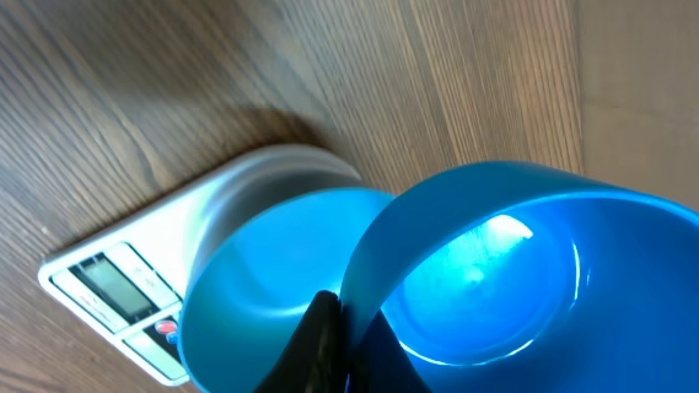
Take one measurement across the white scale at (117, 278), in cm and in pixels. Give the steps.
Actual span ≈ 18.4 cm
Edge pixels: (102, 336), (271, 147)
Span in the image = √((271 - 102)² + (336 - 147)²) = 254 px
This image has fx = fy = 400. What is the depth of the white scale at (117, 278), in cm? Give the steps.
Depth = focal length · actual span / span in the image = 400 · 18.4 / 254 = 29.0 cm
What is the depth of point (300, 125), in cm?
29.9
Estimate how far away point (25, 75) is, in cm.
21.8
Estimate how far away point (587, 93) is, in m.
0.41
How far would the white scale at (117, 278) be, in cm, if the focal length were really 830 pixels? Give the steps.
Depth = focal length · actual span / span in the image = 830 · 18.4 / 254 = 60.1 cm
